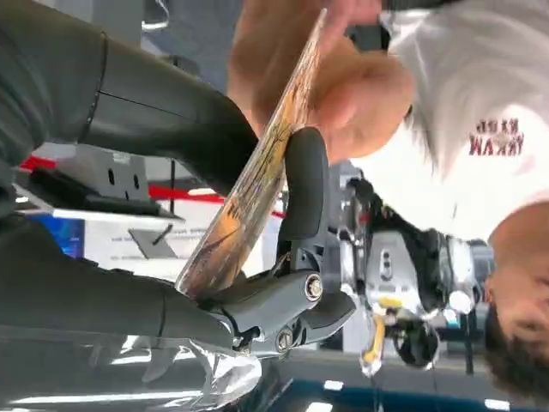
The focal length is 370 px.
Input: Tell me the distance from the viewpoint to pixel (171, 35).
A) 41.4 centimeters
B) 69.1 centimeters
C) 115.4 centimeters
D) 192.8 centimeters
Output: D)
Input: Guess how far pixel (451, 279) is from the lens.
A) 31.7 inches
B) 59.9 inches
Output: B)
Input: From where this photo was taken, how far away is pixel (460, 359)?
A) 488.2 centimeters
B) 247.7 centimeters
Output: A)
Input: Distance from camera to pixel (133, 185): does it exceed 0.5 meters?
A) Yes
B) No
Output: A)
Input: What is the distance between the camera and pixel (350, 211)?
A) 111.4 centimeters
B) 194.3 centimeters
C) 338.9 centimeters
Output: B)
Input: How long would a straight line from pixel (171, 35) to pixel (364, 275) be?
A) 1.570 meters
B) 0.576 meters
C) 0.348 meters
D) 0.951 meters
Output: A)
